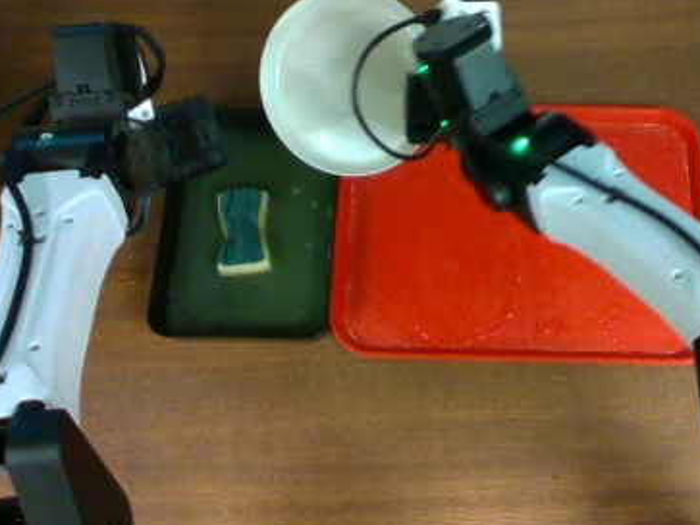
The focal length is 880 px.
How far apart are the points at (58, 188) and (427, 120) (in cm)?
33.4
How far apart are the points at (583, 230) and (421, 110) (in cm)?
24.6
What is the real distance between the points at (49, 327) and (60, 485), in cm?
9.1
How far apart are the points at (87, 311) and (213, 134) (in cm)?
28.9
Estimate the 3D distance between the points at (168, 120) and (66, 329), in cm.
30.2
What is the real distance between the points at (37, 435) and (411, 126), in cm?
43.9
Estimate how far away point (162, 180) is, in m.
0.76
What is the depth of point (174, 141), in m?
0.76
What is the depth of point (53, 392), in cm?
44.7
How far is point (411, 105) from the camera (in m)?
0.77
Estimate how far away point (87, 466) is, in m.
0.45
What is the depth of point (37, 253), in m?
0.51
